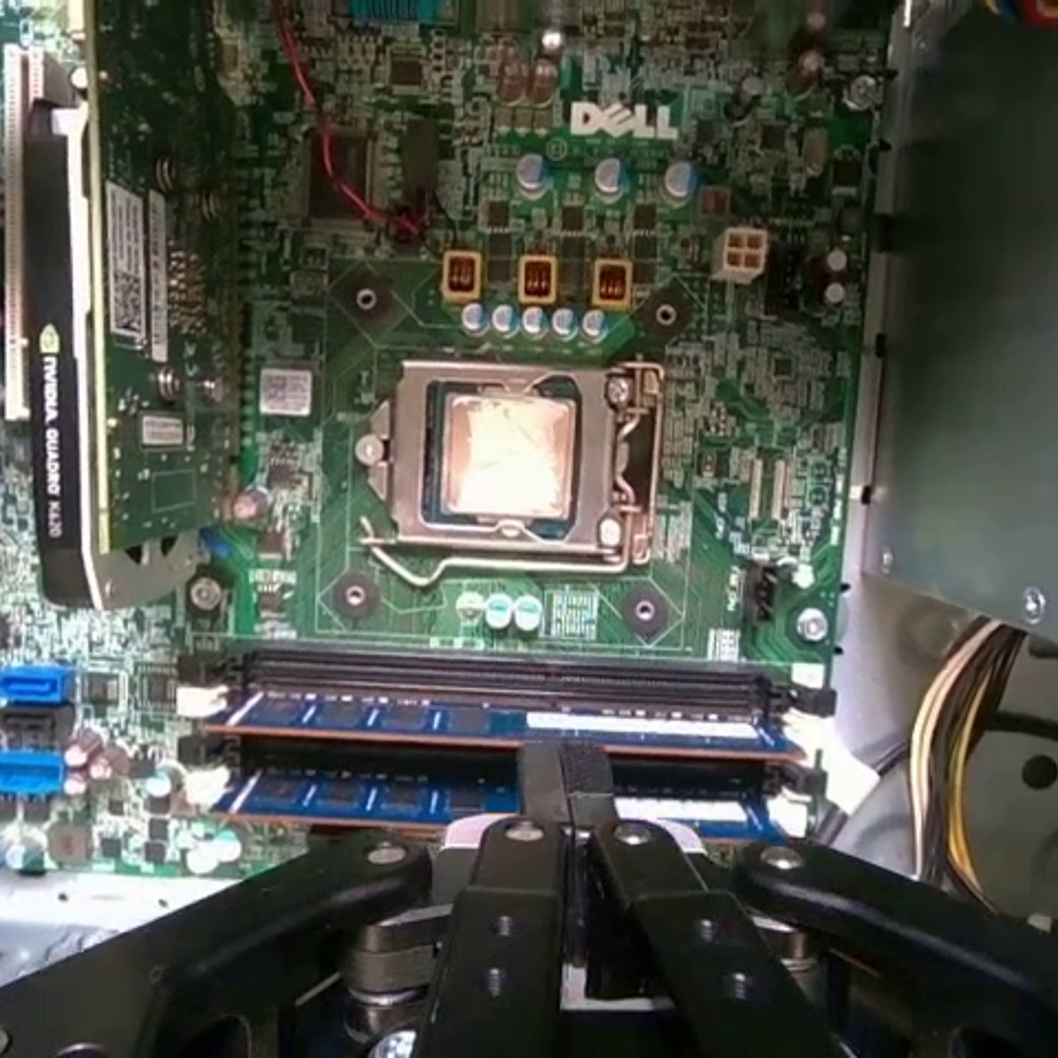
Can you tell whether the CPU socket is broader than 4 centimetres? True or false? True
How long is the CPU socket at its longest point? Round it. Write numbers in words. Seven centimetres
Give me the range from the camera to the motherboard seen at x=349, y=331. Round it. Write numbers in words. Twenty-two centimetres
